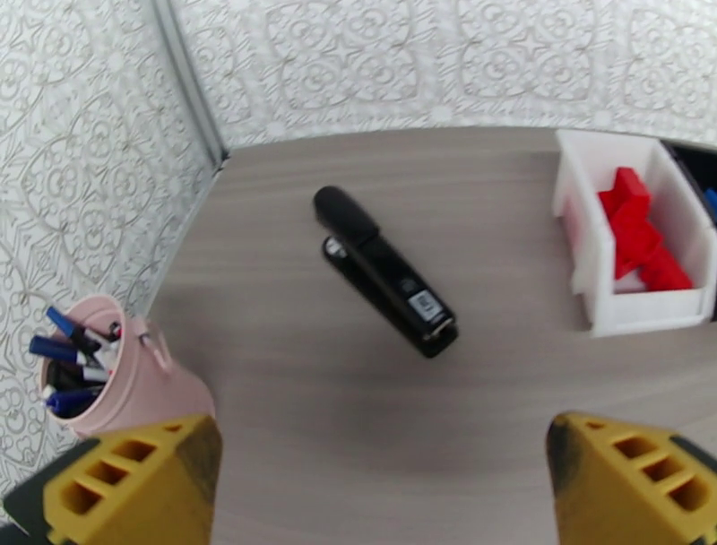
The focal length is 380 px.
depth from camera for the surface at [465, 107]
47.1 cm
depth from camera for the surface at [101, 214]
33.9 cm
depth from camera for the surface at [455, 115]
48.3 cm
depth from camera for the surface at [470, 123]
48.9 cm
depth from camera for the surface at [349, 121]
50.9 cm
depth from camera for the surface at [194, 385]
24.1 cm
